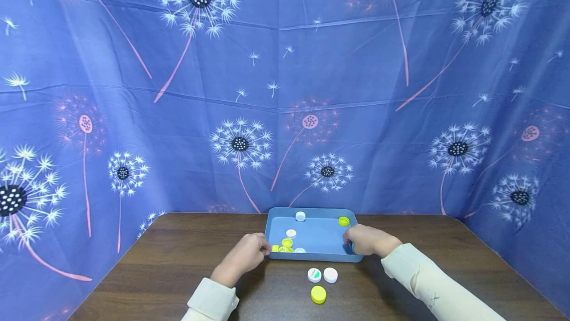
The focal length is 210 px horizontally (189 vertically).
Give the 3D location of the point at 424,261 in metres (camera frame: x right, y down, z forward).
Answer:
(0.260, 0.202, 0.372)

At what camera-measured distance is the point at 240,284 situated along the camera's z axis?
1.621ft

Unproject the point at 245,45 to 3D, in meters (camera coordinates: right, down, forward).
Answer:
(-0.080, -0.296, 0.480)

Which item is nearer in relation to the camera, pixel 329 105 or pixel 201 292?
pixel 201 292

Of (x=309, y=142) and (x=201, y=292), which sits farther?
(x=309, y=142)

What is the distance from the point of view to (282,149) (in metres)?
0.598

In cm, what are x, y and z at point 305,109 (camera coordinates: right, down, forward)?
(6.8, -14.9, 54.2)

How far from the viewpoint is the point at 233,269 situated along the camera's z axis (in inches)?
16.31

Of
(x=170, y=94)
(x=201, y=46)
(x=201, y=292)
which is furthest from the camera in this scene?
(x=170, y=94)

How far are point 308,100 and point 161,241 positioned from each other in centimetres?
61.2

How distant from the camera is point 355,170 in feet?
2.040

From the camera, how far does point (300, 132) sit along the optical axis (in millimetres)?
572

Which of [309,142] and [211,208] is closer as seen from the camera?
[309,142]

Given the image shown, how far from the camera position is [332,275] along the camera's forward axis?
49.1 centimetres

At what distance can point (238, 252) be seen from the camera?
44.2cm

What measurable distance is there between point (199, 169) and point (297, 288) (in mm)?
444

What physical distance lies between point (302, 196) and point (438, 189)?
43.7 centimetres

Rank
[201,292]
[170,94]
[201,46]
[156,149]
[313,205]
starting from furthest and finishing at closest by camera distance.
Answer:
[313,205]
[156,149]
[170,94]
[201,46]
[201,292]

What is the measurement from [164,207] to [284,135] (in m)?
0.516

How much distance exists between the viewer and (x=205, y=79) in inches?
20.39

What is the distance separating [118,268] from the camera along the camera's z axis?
526 mm

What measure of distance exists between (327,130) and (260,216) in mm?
385

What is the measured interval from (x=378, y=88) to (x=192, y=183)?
0.613 m
